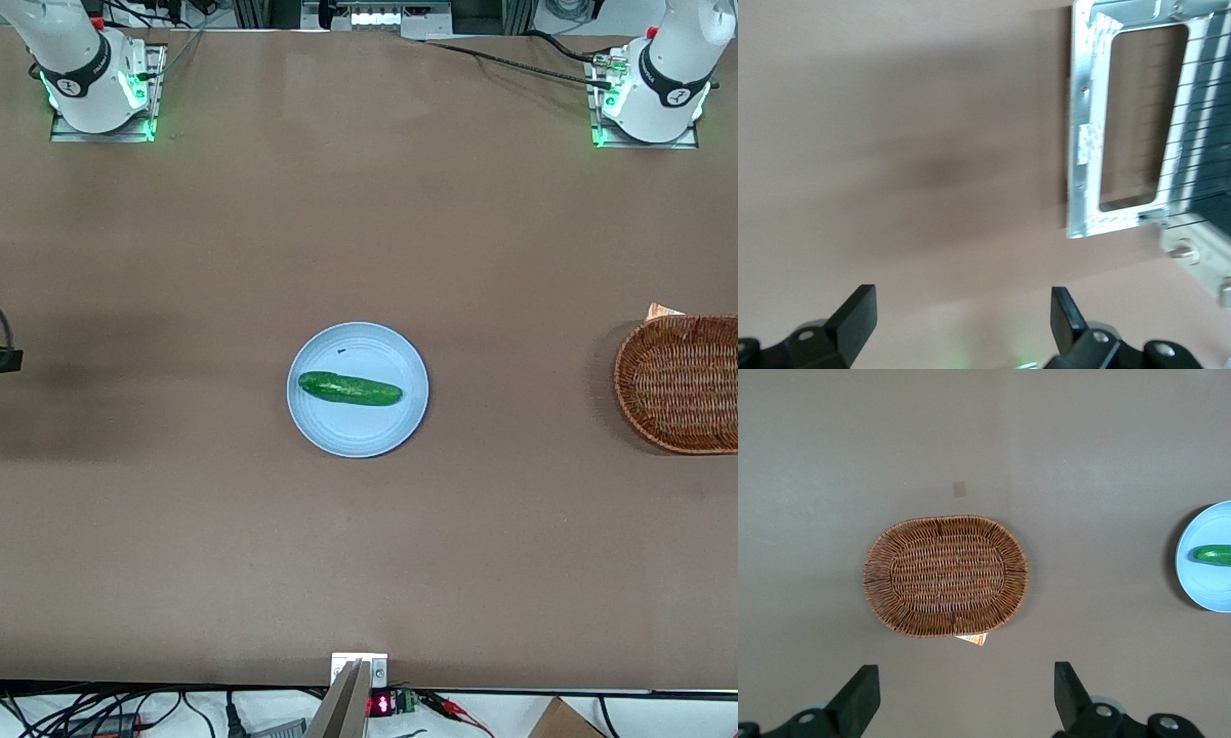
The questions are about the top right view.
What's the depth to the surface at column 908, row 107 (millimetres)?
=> 323mm
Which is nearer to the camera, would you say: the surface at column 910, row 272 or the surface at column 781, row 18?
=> the surface at column 781, row 18
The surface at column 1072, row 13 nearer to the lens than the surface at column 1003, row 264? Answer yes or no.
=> yes
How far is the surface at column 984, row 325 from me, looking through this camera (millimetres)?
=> 511mm
